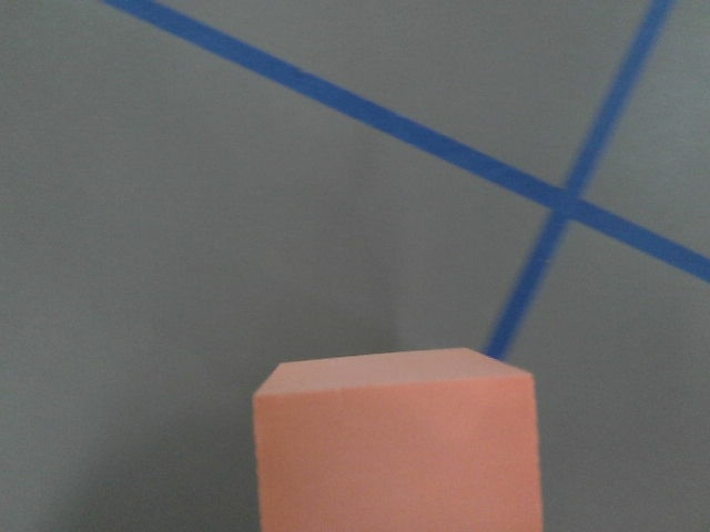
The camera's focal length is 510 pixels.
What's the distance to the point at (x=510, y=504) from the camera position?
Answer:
12.3 cm
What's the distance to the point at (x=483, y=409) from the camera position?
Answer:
12.6 cm
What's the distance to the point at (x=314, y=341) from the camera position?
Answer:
22.3 cm
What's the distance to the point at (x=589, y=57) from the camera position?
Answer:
23.6 cm
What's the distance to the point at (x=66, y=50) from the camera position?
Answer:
22.5 cm
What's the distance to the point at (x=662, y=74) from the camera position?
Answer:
23.8 cm
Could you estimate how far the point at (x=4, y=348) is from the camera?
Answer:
21.7 cm
